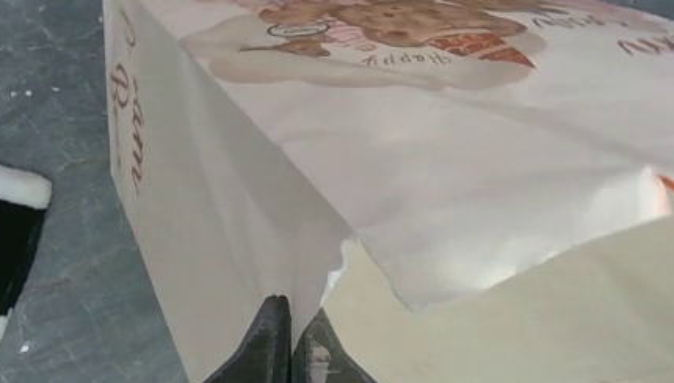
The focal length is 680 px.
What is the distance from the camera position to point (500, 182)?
12.9 centimetres

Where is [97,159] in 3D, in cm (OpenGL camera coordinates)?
(-12.8, 1.7, -35.8)

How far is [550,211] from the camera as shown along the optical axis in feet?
0.404

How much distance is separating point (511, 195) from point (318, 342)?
45 mm

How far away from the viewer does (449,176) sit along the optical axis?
0.131m

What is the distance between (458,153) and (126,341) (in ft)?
0.902

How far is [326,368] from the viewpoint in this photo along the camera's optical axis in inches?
3.92

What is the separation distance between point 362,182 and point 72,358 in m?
0.276

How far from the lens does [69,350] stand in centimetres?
34.6

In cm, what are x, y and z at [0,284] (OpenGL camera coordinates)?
(-16.8, -4.6, -32.6)

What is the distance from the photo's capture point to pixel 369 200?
0.125 meters

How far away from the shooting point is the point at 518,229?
12.0cm

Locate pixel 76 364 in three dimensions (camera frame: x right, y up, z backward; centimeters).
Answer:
(-13.8, -9.2, -34.7)

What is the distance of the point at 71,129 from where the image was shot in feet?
1.159

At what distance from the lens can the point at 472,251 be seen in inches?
4.54
